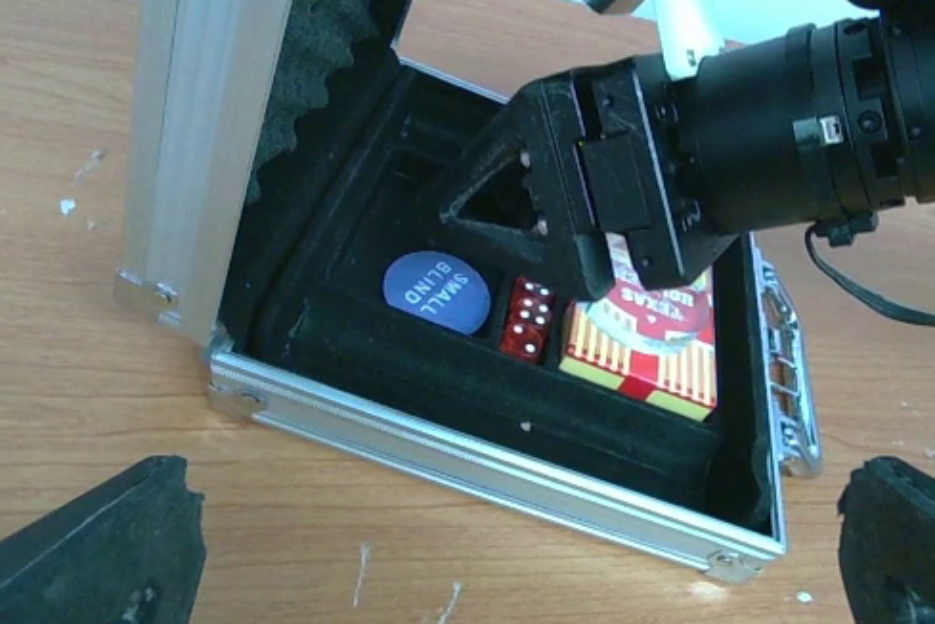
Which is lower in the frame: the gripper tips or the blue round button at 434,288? The gripper tips.
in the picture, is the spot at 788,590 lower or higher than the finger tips Lower.
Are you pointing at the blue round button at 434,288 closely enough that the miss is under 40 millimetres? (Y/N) N.
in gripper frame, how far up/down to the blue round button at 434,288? Down 83 millimetres.
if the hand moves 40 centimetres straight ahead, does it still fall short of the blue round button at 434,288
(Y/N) N.
